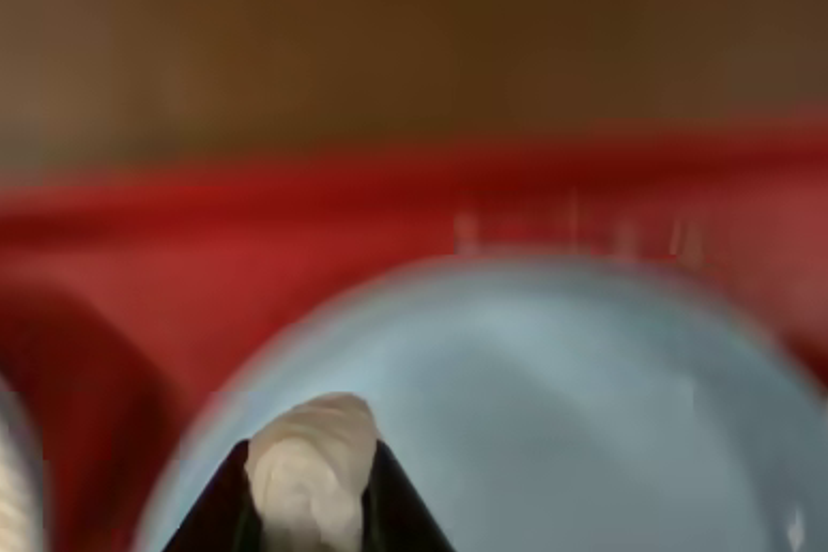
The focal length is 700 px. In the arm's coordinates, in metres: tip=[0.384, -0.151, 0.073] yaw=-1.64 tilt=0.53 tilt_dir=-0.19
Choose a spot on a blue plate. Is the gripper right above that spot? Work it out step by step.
Blue plate: at (604, 422)
Where the gripper would land: (311, 476)
Error right in the image ≈ 0.081 m
Error up in the image ≈ -0.009 m (measured parallel to the ground, though from here the point appears above the landing spot)
Image right, in the arm's axes = (cos(yaw), sin(yaw)) = (cos(-1.64), sin(-1.64)) = (-0.069, -0.998)
Image up, in the arm's axes = (-sin(yaw), cos(yaw)) = (0.998, -0.069)
Move = error right × image right + error up × image up = 0.081 × (-0.069, -0.998) + (-0.009) × (0.998, -0.069) = (-0.015, -0.080) m
New position = tip + move = (0.384, -0.151) + (-0.015, -0.080) = (0.369, -0.231) m
Distance to move = √((-0.015)² + (-0.080)²) = 0.081 m
Lined up (within 0.02 m)? 0.081 ≥ 0.02, so no
